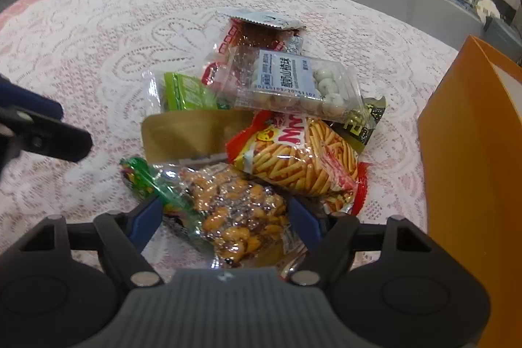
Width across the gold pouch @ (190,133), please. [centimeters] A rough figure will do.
3 cm
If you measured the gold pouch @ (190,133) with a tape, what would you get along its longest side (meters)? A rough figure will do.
0.07 m
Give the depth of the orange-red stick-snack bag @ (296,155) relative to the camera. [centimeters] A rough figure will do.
16 cm
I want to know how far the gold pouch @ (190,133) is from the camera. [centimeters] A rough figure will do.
17 cm
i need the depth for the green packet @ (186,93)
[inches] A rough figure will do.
7 in
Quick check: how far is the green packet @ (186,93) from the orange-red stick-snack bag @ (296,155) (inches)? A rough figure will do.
3 in
